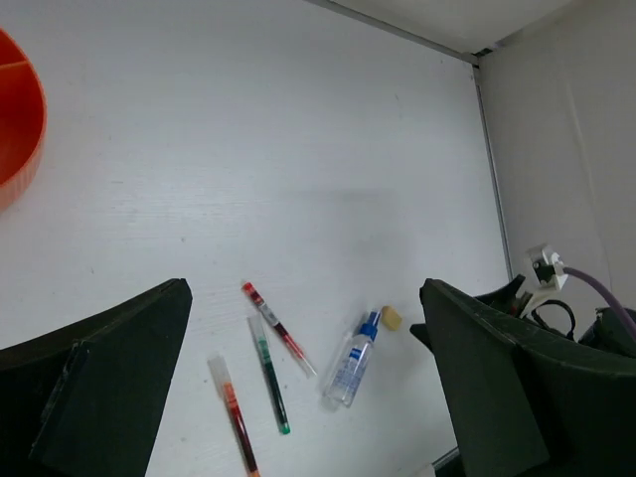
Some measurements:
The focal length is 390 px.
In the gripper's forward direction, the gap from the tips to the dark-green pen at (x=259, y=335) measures 11 cm.
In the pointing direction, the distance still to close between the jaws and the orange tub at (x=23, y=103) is 18 cm.
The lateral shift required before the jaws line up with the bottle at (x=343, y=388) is 3 cm right.
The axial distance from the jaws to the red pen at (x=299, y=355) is 11 cm.
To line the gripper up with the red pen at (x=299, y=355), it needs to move 2 cm left.
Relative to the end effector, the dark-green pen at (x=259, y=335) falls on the left.
